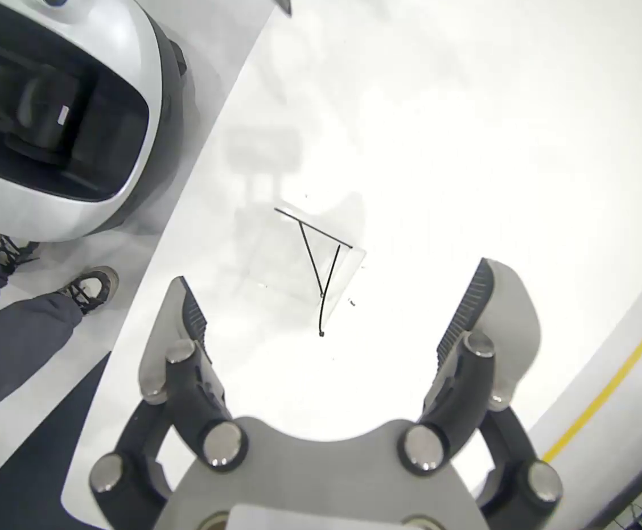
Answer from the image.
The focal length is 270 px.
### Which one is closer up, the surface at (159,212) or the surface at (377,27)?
surface at (377,27)

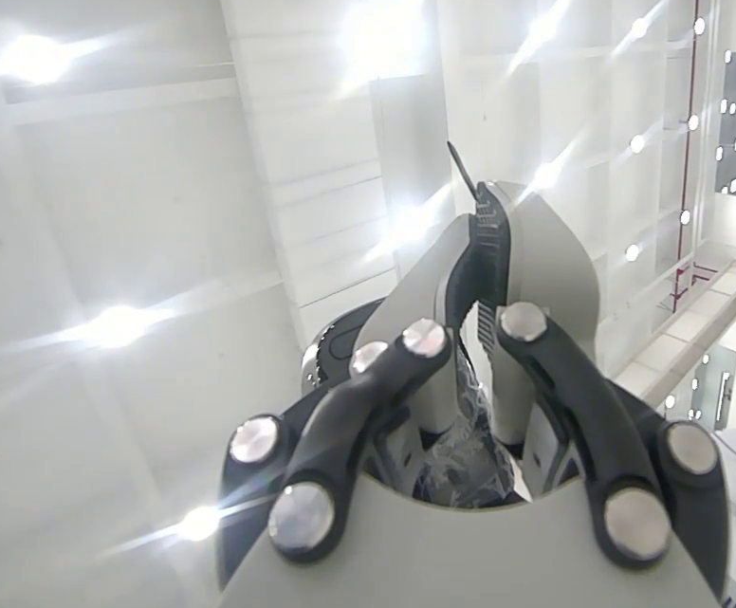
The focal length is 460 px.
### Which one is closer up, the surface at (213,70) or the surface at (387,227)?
surface at (213,70)

